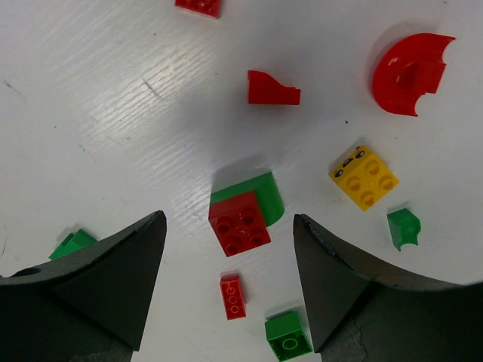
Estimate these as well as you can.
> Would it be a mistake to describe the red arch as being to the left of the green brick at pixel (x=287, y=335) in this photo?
yes
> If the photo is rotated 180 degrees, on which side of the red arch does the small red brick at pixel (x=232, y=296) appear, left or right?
right
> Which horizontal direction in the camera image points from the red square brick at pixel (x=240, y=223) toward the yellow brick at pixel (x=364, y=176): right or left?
right
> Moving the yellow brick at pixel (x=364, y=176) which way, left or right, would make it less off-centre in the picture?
left
